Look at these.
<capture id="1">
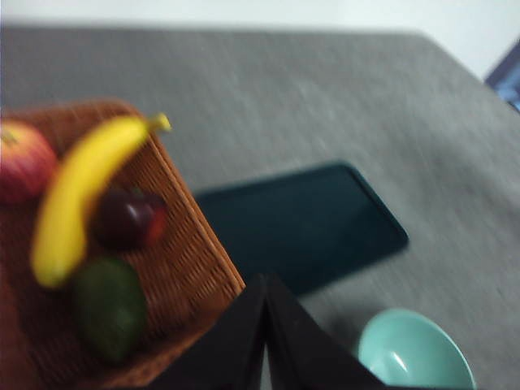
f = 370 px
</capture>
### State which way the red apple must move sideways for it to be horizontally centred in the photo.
right

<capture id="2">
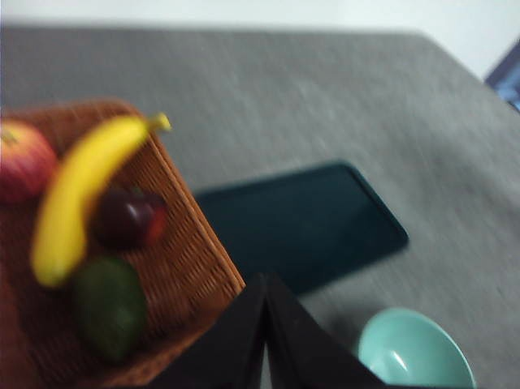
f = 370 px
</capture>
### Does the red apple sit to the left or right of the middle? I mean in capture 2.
left

